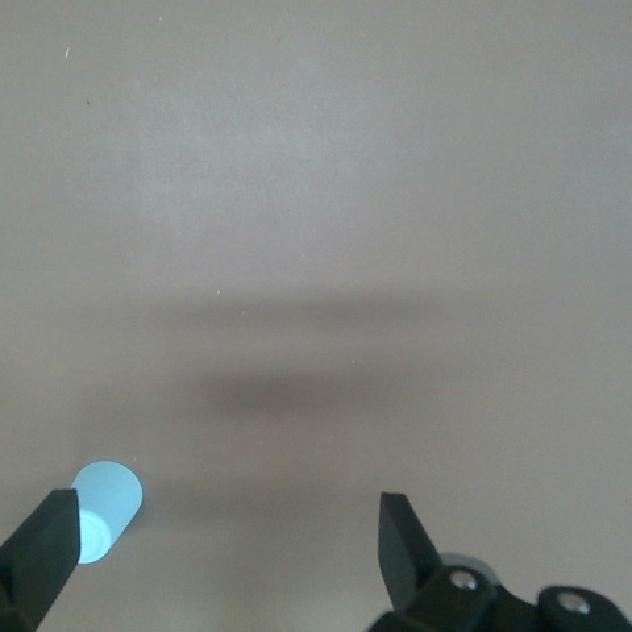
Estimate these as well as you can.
Centering the tool tip on the mint cup calls for a sideways translation of 14.6 cm left.
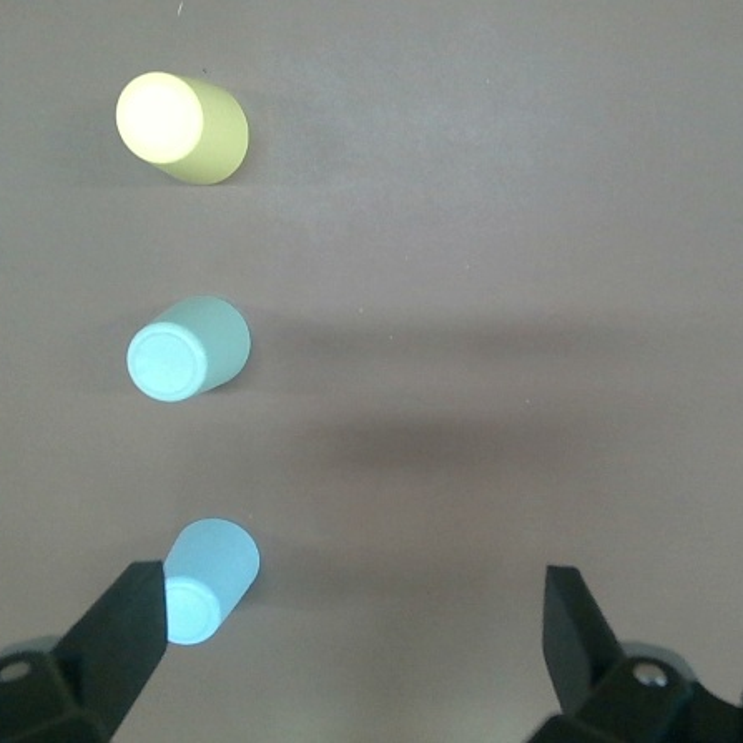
Centering the tool tip on the blue cup at (195, 344) calls for a sideways translation of 12.9 cm left.
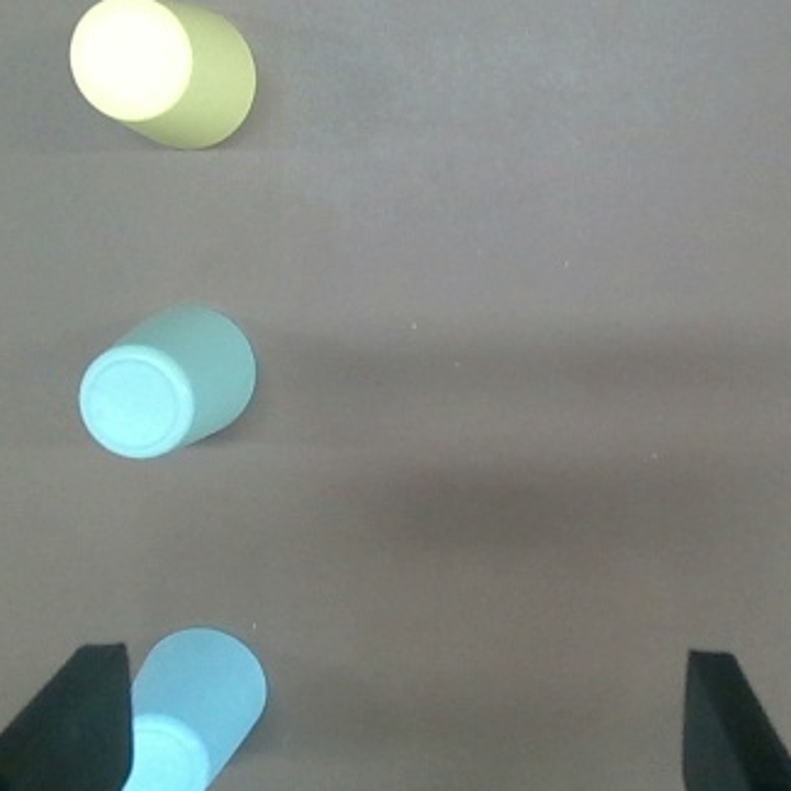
Centering the tool tip on the yellow cup at (159, 64) calls for a sideways translation of 13.0 cm left.
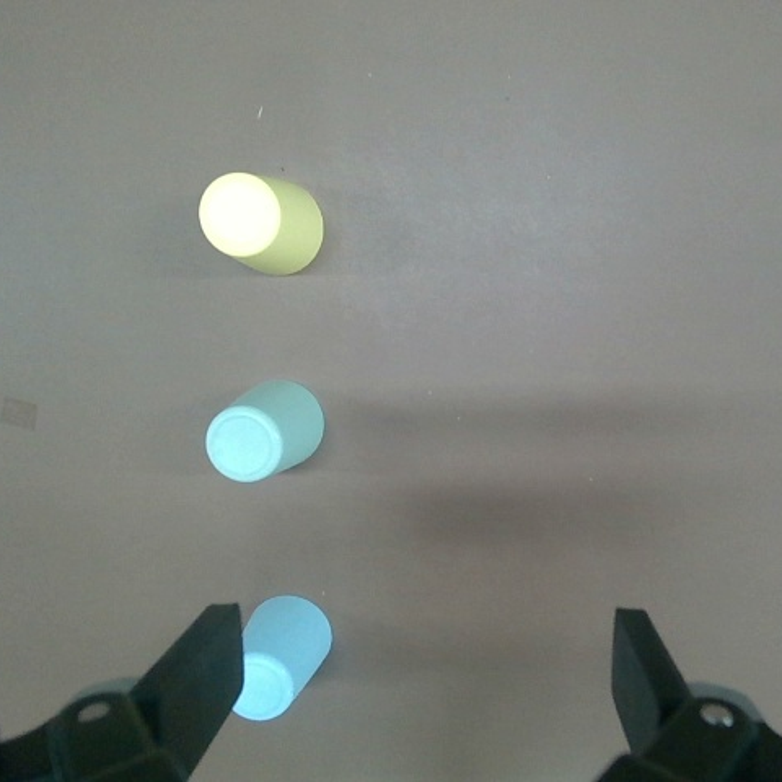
Centering the tool tip on the blue cup at (267, 432) calls for a sideways translation of 13.4 cm left.
